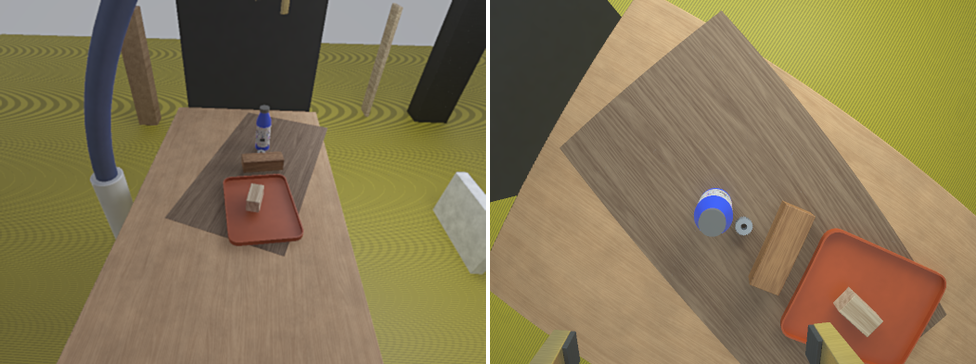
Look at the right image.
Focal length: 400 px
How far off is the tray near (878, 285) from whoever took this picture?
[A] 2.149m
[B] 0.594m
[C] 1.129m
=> B
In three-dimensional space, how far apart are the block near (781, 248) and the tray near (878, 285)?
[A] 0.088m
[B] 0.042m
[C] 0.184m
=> C
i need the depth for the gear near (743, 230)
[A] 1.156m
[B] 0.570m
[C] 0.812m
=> B
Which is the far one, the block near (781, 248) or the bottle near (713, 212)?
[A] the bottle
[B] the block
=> B
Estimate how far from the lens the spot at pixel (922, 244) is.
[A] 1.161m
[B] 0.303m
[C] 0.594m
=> C
